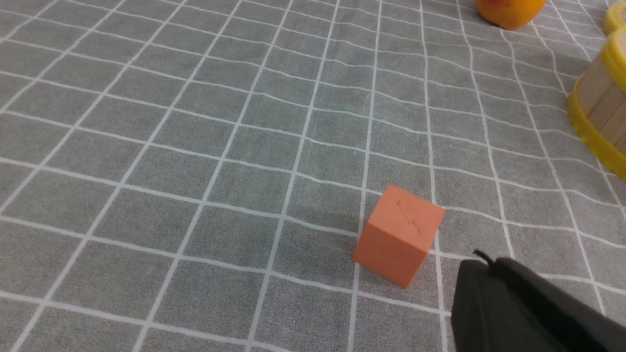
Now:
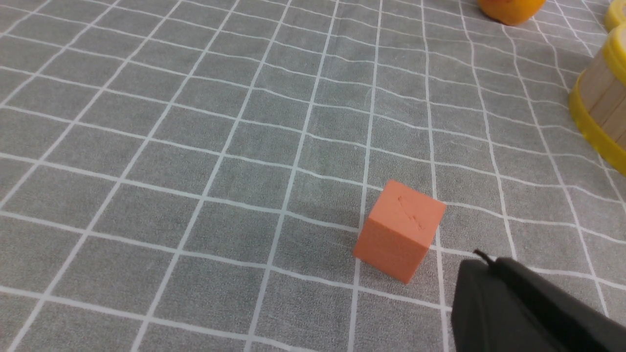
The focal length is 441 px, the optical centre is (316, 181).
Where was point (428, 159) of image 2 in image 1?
[427, 164]
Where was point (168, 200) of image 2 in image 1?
[168, 205]
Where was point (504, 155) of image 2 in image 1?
[503, 159]
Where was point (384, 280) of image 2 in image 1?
[383, 284]
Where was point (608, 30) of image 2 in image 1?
[606, 34]
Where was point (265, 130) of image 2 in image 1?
[265, 134]
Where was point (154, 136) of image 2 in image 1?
[154, 140]
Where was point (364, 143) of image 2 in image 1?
[363, 148]
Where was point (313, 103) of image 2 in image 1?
[312, 108]
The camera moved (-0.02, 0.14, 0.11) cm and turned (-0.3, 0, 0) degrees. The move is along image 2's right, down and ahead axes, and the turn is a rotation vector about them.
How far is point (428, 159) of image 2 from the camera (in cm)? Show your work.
Match in image 1: (427, 164)
Lens distortion: small
Corrected for the turn = (427, 164) rotated by (0.3, 0, 0) degrees = (427, 162)
Disparity in y = 162 - 159 = 3 px, too small to triangulate
Estimated depth ≈ 32.5 cm
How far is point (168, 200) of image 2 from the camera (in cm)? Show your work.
Match in image 1: (168, 205)
Lens distortion: small
Corrected for the turn = (168, 205) rotated by (0.3, 0, 0) degrees = (168, 203)
Disparity in y = 203 - 200 = 3 px, too small to triangulate
Estimated depth ≈ 25.9 cm
